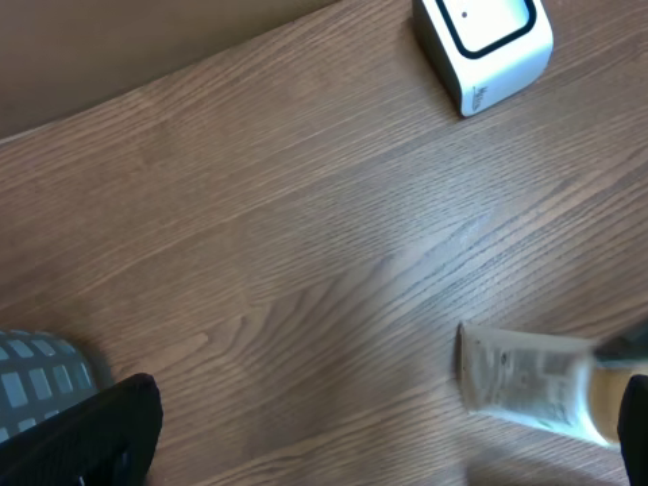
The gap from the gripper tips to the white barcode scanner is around 0.342 meters.
